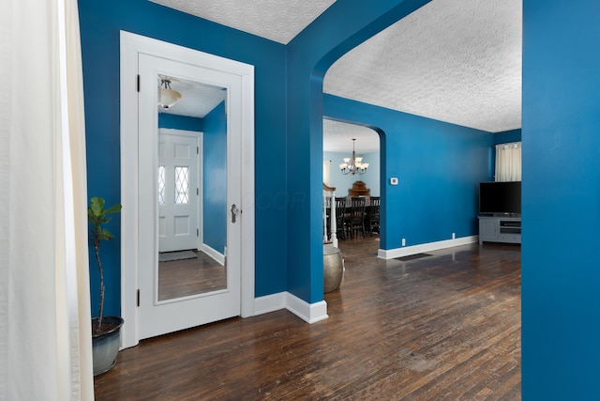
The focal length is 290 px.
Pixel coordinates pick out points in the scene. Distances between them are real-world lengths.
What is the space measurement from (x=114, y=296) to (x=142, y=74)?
1.63 m

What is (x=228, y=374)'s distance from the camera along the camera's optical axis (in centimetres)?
176

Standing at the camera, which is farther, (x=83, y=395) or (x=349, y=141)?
(x=349, y=141)

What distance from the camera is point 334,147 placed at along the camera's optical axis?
9656mm

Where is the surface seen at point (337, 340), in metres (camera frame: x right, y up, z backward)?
(0.28, -1.05, -2.16)

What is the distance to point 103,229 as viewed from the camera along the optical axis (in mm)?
1905

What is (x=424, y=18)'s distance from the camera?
7.93ft

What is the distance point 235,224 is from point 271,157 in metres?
0.72

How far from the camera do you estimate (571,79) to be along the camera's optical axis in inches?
41.5

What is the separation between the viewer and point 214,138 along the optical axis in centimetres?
251

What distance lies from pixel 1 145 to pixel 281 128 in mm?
2240

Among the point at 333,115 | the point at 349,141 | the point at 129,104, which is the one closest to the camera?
the point at 129,104

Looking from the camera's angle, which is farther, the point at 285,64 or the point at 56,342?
the point at 285,64

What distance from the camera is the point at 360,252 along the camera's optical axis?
5.55 metres

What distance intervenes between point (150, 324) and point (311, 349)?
124cm

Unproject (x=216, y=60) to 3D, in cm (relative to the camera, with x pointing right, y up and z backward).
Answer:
(-71, 118, -244)

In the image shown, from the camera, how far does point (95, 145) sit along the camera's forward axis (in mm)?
2010

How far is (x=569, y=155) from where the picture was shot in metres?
1.06

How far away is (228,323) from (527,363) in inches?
80.0

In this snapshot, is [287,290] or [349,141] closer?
[287,290]

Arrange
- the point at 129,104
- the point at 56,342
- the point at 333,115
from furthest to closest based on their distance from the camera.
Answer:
the point at 333,115, the point at 129,104, the point at 56,342

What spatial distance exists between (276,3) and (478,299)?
3349mm

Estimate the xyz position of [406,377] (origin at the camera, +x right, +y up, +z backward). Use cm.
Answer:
(63, -105, -172)
